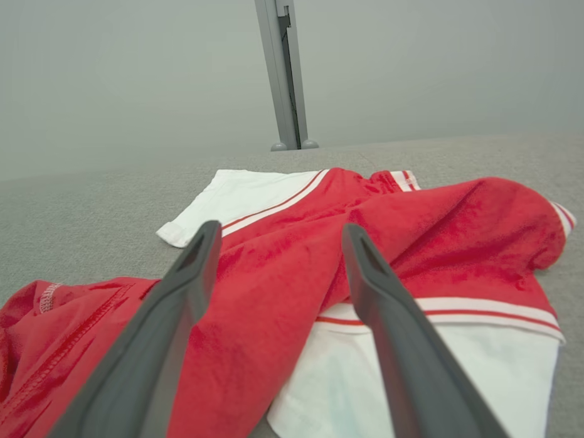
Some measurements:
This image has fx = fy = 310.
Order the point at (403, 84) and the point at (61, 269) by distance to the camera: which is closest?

the point at (61, 269)

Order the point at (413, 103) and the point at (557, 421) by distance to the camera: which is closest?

the point at (557, 421)

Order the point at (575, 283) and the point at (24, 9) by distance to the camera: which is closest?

the point at (575, 283)

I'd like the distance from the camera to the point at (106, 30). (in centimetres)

about 58.9 cm

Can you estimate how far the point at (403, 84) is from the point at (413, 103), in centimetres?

about 4.3 cm

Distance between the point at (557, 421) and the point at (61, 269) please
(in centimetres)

about 34.8 cm

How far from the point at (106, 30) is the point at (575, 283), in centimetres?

about 79.7 cm

